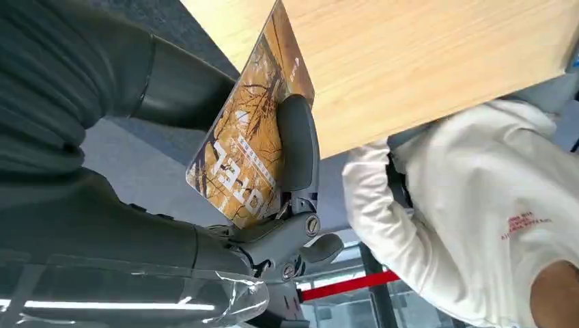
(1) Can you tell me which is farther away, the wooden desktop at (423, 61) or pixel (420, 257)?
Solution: Pixel (420, 257)
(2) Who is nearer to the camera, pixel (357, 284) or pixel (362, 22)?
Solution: Pixel (362, 22)
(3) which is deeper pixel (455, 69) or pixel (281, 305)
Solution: Pixel (281, 305)
